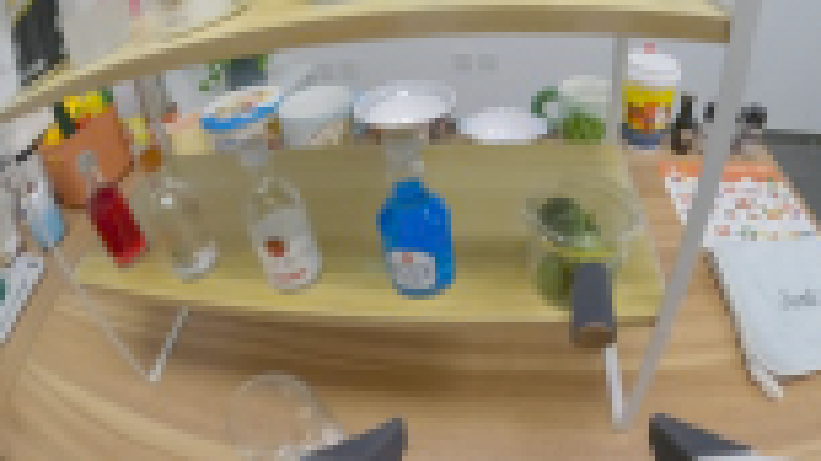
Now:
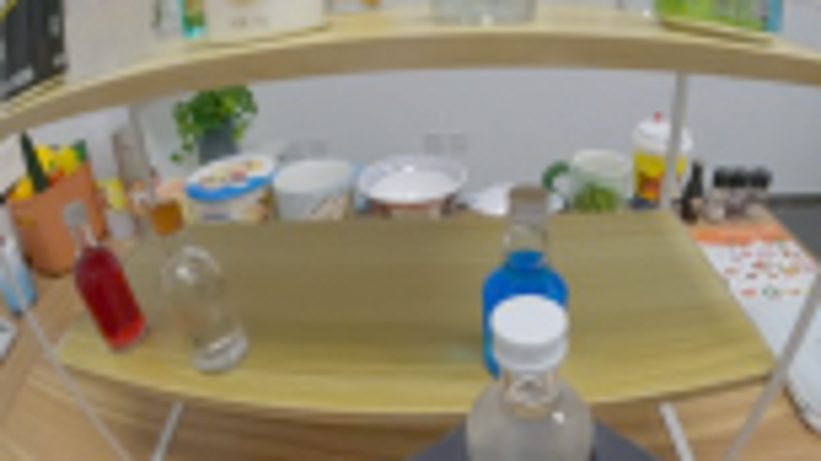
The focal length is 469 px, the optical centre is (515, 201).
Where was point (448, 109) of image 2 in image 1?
hidden
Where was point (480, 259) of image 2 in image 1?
hidden
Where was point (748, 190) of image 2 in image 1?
[742, 126]
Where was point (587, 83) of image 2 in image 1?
hidden
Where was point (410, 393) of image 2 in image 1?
[328, 297]
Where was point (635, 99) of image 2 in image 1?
hidden
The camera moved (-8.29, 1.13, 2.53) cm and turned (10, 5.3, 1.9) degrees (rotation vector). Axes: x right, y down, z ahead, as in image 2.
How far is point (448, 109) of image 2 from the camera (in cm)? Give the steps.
Same point in image 1: hidden, so can't triangulate
Depth by eye ≈ 201.1 cm
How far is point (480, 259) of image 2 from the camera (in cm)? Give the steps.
Same point in image 1: hidden, so can't triangulate
Depth by eye ≈ 32.7 cm
